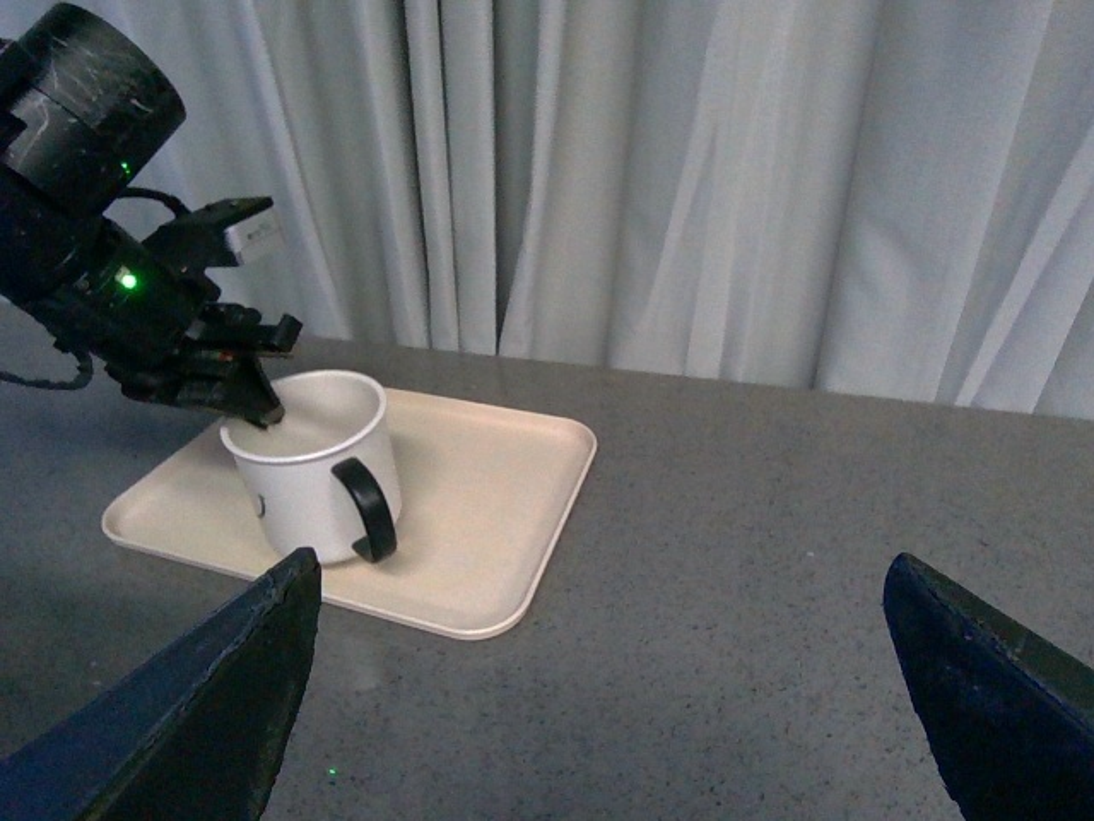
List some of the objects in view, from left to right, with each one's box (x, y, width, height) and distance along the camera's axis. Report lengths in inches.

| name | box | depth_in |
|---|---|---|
| white curtain | [82, 0, 1012, 417] | 19.6 |
| beige tray | [103, 390, 494, 250] | 19.6 |

